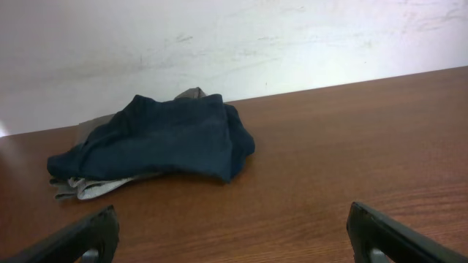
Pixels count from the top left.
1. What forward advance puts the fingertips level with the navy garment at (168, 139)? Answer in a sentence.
Moving straight along its axis, the tool tip reaches the level of the navy garment at (168, 139) after 28.1 cm.
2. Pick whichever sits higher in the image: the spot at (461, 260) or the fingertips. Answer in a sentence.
The fingertips are higher in the image.
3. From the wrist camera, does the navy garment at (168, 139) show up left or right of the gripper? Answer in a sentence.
The side of the gripper that the navy garment at (168, 139) is on is the left.
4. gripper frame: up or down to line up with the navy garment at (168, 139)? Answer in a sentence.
To aim directly at the navy garment at (168, 139), the end effector must shift, in its own frame, down.
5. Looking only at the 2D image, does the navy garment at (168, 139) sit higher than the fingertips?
Yes.
